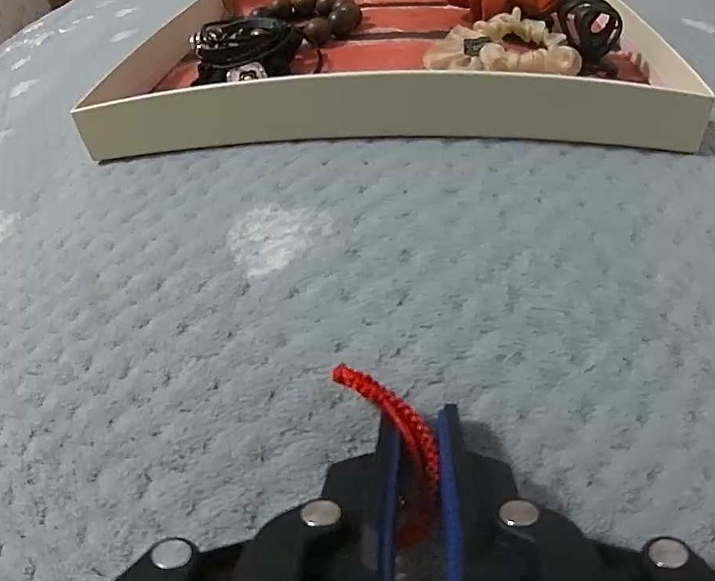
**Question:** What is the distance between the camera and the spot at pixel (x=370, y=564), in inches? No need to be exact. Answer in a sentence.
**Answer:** In camera coordinates, the spot at pixel (x=370, y=564) has a depth of 3 inches.

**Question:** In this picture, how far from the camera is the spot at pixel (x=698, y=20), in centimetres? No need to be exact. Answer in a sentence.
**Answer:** The spot at pixel (x=698, y=20) appears at a camera distance of 34 centimetres.

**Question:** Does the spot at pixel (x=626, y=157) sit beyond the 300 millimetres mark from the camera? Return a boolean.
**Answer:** false

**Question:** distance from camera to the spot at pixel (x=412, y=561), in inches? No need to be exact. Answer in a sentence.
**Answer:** The camera is separated from the spot at pixel (x=412, y=561) by 4 inches.

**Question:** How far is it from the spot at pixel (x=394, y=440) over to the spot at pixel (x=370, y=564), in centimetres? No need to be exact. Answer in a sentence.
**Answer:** The estimated distance from the spot at pixel (x=370, y=564) to the spot at pixel (x=394, y=440) is 4 centimetres.

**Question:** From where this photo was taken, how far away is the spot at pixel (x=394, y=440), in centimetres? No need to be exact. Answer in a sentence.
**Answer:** Seen from the camera, the spot at pixel (x=394, y=440) lies at a depth of 10 centimetres.

